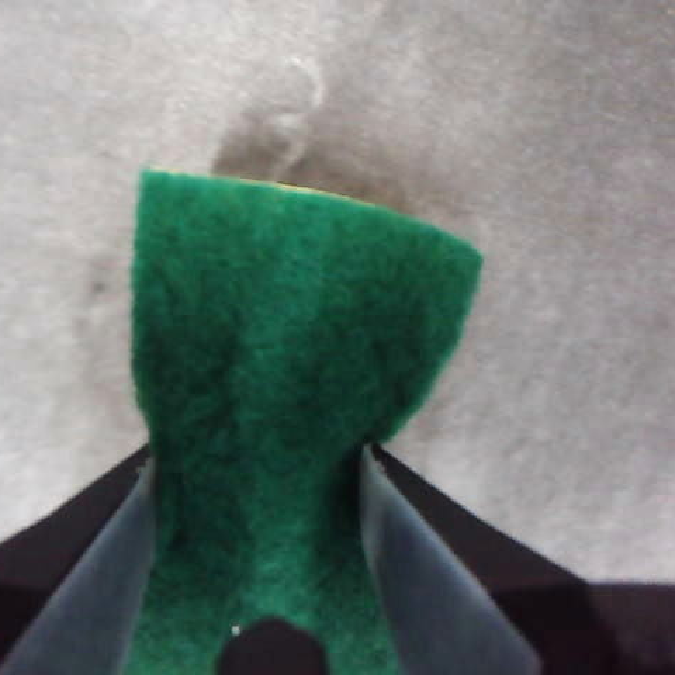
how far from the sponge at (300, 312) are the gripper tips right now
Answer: 3.5 cm.
